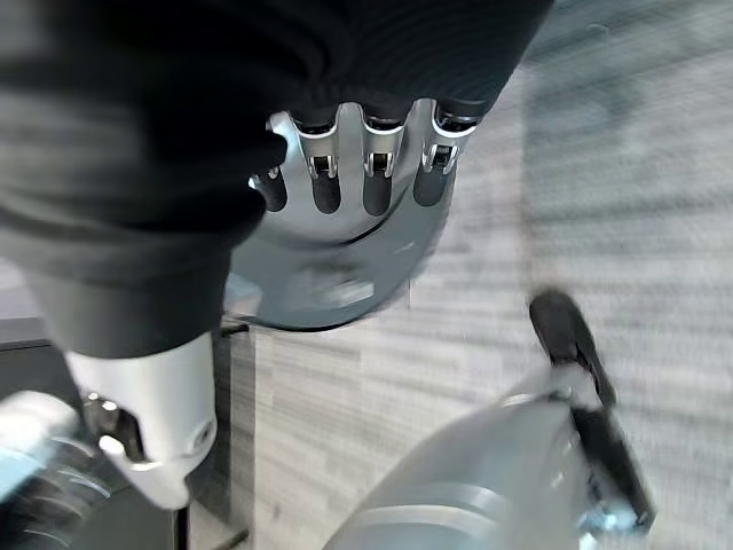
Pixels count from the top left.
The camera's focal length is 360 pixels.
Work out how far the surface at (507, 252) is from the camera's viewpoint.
23 inches
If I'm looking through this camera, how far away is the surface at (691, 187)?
18 inches
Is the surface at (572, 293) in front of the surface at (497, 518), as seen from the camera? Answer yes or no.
no
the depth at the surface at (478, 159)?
24 inches
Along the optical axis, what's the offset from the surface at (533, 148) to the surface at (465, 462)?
-14 inches
